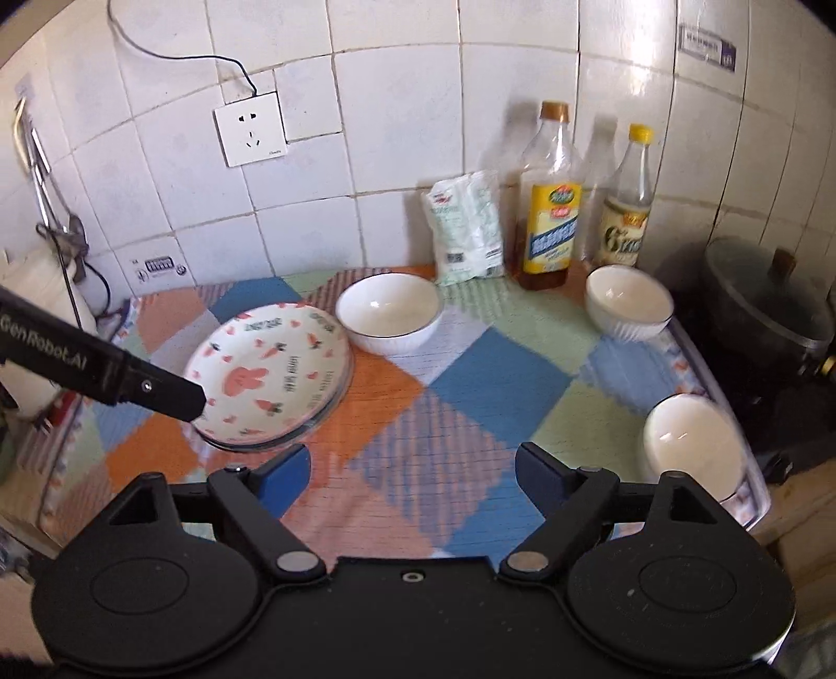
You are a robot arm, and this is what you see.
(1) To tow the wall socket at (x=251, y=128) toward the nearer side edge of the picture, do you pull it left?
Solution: Yes.
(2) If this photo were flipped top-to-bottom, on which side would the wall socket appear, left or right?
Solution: Left.
